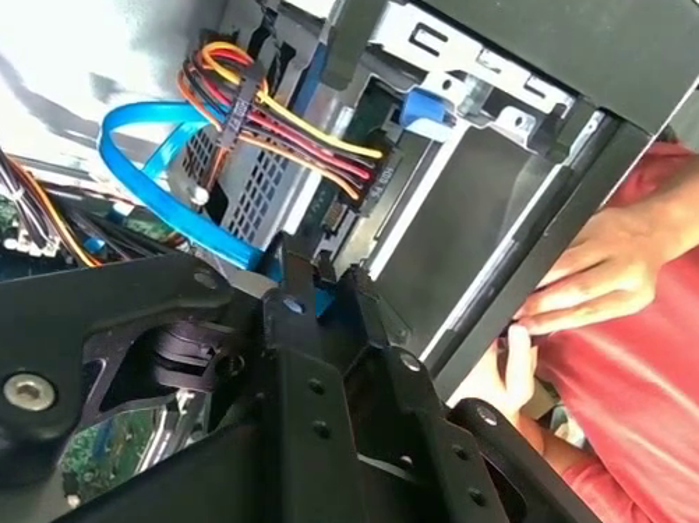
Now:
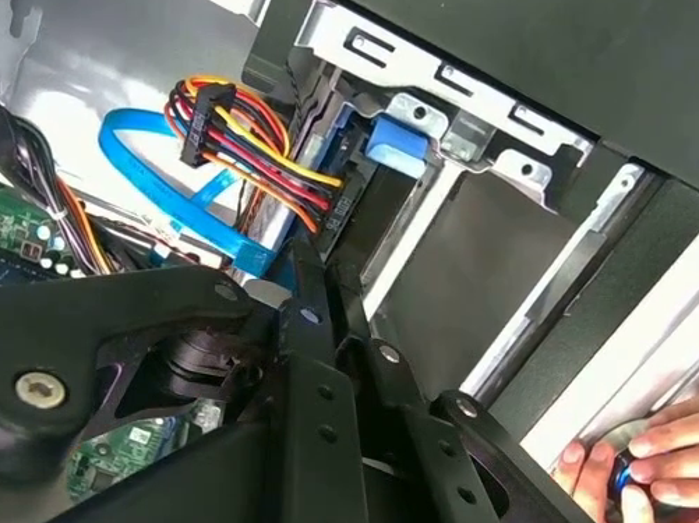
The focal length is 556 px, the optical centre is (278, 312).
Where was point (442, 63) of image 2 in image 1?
[483, 48]
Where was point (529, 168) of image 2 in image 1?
[520, 119]
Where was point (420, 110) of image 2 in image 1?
[447, 82]
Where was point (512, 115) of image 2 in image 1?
[526, 84]
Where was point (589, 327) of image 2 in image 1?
[559, 240]
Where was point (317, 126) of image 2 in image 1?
[342, 96]
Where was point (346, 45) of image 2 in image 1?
[410, 39]
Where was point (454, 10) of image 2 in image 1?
[501, 5]
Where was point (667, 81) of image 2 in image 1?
[635, 49]
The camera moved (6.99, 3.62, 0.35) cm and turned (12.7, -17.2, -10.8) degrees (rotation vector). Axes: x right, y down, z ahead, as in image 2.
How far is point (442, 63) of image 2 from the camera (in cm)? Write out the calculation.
In image 1: (483, 48)
Lens distortion: small
With the camera's turn undone = (483, 48) rotated by (-12.7, 17.2, 10.8) degrees = (720, 216)
Parallax in x = 720 - 442 = 278 px
Pixels from centre = 720 - 278 = 442 px
Depth = (focal length * move right - pixels from centre * move ahead) / parallax = (556 * 6.99 - 442 * 0.35) / 278 = (3886.44 - 154.7) / 278 = 3731.74 / 278 = 13.4 cm
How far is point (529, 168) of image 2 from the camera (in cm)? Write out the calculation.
In image 1: (520, 119)
Lens distortion: small
With the camera's turn undone = (520, 119) rotated by (-12.7, 17.2, 10.8) degrees = (765, 296)
Parallax in x = 765 - 529 = 236 px
Pixels from centre = 765 - 278 = 487 px
Depth = (focal length * move right - pixels from centre * move ahead) / parallax = (556 * 6.99 - 487 * 0.35) / 236 = (3886.44 - 170.45) / 236 = 3715.99 / 236 = 15.7 cm
